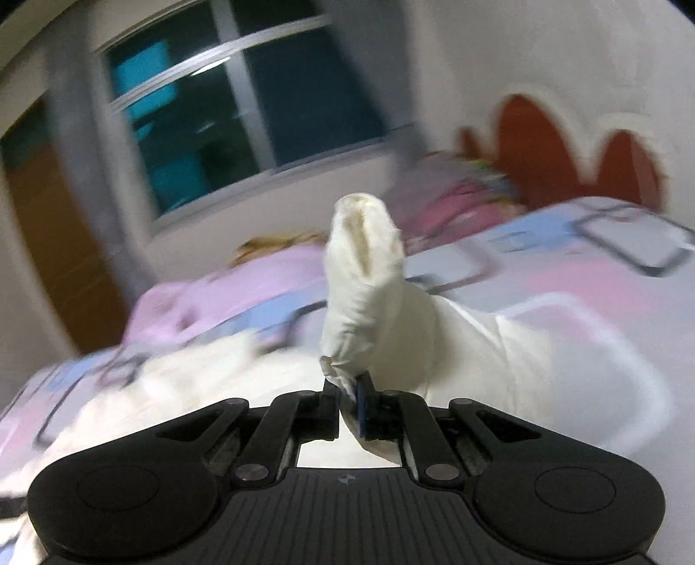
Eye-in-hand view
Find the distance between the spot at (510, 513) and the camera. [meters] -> approximately 0.042 meters
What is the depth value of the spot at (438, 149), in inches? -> approximately 67.6 inches
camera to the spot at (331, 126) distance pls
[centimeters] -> approximately 170.1 centimeters
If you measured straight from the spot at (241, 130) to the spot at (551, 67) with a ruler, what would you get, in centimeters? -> approximately 164.2 centimeters
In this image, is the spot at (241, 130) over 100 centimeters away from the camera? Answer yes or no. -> yes
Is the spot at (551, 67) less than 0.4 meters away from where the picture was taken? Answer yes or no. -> no
